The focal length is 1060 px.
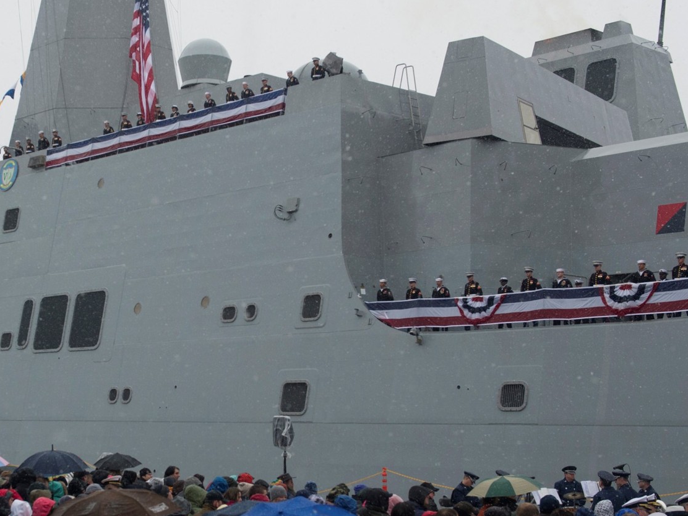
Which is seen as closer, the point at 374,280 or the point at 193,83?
the point at 374,280

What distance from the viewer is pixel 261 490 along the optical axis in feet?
32.5

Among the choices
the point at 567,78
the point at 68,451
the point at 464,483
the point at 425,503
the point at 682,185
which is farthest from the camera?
the point at 567,78

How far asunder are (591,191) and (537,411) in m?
4.09

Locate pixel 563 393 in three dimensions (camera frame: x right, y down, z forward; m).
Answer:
(2.80, 1.72, 13.86)

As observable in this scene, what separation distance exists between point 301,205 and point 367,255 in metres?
1.33

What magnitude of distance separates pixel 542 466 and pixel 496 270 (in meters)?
3.41

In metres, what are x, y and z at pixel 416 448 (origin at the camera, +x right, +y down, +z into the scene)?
(0.99, 2.62, 14.76)

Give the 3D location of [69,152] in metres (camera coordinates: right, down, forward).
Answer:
(-5.52, -2.12, 20.86)

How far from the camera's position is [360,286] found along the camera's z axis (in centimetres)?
1632

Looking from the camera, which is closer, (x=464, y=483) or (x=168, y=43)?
(x=464, y=483)

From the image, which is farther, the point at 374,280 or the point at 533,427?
the point at 374,280

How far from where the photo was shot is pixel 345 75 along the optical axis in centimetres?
1704

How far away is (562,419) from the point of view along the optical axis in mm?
13779

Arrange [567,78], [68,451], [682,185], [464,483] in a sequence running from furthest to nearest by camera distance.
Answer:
[567,78] > [68,451] > [682,185] > [464,483]

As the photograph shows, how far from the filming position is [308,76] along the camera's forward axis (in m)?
19.0

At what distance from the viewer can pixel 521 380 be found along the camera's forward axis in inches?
558

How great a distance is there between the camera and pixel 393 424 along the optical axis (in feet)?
49.4

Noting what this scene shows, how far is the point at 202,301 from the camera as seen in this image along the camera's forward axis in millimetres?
17806

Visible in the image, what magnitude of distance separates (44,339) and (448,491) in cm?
920

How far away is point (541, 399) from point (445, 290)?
2.07m

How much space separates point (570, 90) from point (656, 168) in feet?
12.8

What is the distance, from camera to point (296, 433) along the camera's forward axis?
15.9 meters
